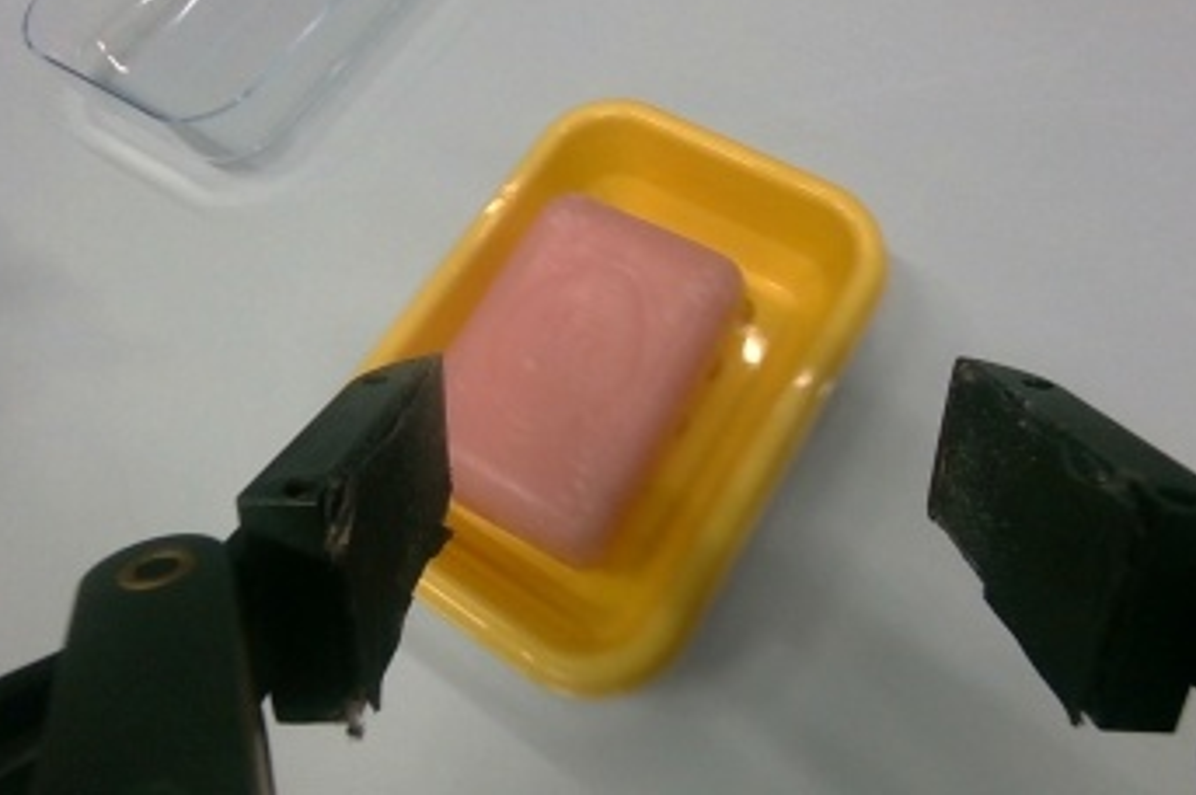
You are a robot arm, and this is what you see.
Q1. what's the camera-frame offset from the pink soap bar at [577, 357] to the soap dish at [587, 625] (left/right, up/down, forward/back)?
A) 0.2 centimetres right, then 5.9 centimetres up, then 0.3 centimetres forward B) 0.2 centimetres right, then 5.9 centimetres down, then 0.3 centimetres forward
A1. B

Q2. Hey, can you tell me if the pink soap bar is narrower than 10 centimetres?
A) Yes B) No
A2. A

